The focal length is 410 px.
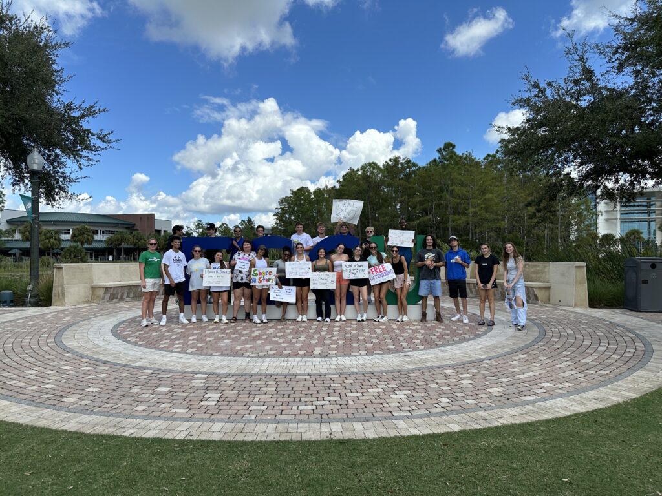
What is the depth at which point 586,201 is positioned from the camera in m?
34.2

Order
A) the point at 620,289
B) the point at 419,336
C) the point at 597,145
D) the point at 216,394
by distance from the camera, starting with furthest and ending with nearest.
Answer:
the point at 597,145 → the point at 620,289 → the point at 419,336 → the point at 216,394

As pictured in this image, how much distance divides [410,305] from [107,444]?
25.5 feet

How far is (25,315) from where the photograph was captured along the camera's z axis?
1090cm

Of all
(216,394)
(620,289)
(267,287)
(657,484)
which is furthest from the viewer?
(620,289)

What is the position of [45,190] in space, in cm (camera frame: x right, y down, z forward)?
(-1185, -237, 1691)

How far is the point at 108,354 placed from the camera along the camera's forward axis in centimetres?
681

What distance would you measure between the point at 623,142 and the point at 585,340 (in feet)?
30.4

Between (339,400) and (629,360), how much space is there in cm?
475

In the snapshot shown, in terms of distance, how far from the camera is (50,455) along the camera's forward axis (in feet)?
11.0

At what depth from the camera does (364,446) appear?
138 inches

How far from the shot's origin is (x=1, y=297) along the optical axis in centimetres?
1305

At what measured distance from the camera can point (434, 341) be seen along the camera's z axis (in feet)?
25.4

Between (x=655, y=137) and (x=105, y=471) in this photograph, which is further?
(x=655, y=137)

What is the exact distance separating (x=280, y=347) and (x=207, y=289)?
358cm

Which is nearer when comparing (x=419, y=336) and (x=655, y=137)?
(x=419, y=336)

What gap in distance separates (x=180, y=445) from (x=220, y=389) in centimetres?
156

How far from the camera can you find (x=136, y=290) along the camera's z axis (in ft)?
49.0

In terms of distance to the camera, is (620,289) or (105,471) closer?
(105,471)

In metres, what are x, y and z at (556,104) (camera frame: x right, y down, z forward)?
(8.45, -5.39, 15.27)

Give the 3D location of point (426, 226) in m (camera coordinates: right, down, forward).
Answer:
(9.49, -2.15, 40.53)

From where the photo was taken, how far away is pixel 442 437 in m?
3.69

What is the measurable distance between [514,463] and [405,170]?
4205 cm
